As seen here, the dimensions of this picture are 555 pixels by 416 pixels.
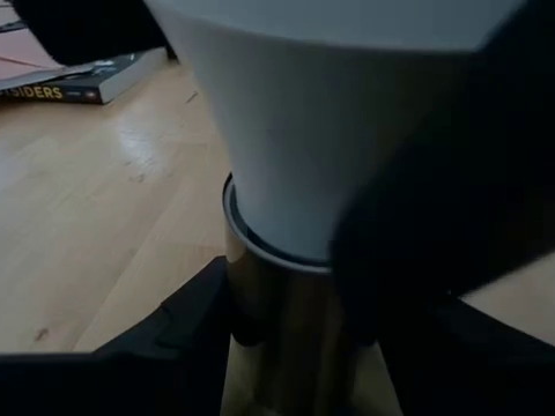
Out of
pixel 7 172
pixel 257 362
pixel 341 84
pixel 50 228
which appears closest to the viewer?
pixel 341 84

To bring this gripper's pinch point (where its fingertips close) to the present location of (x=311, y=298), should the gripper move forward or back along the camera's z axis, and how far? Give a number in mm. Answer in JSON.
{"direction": "back", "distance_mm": 35}

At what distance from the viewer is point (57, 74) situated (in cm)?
31.3

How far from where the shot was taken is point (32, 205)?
0.655 ft

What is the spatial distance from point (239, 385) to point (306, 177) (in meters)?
0.08

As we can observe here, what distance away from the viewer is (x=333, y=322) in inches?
3.11

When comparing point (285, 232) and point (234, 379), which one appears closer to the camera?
point (285, 232)

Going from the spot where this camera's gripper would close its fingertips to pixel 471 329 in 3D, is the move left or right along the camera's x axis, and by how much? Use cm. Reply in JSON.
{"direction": "right", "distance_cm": 2.7}

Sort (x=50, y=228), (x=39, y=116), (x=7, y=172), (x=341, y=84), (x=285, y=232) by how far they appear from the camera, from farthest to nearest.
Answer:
(x=39, y=116) > (x=7, y=172) > (x=50, y=228) > (x=285, y=232) > (x=341, y=84)

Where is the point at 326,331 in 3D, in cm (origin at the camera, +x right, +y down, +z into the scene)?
(1.1, 2.7, 8.1)

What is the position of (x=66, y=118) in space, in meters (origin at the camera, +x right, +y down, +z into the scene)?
(-0.164, -0.070, 0.286)

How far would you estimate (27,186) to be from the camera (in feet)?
0.70

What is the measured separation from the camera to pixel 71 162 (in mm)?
234

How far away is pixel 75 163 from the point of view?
0.767 feet

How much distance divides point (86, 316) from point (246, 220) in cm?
10.4

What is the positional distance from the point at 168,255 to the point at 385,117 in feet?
0.46

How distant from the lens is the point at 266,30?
4.5 centimetres

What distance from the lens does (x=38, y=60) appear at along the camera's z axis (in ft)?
1.06

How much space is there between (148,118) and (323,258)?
0.25m

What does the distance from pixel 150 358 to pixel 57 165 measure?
0.22 m

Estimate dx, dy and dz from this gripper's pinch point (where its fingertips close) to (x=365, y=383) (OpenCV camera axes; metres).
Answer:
(0.020, 0.034, 0.005)

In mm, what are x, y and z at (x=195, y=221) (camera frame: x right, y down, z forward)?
(-41, 7, 188)

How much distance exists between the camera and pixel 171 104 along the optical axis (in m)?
0.30

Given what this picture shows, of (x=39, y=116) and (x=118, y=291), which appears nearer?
(x=118, y=291)

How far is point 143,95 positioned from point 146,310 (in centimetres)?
23.2

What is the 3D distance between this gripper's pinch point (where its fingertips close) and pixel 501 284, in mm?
102
